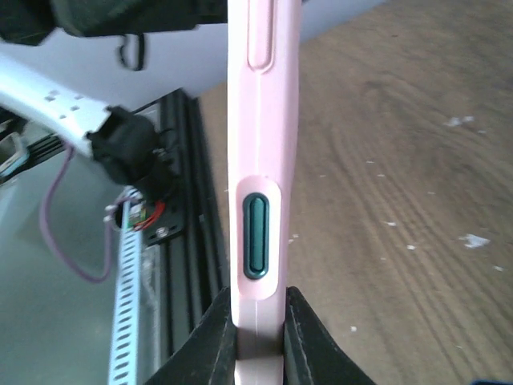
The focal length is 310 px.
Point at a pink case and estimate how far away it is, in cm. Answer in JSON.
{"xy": [262, 26], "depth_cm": 5.7}
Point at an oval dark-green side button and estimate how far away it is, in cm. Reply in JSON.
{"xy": [255, 204], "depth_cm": 6.5}
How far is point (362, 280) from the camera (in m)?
0.32
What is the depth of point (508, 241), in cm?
29.2
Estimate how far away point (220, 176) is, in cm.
49.3
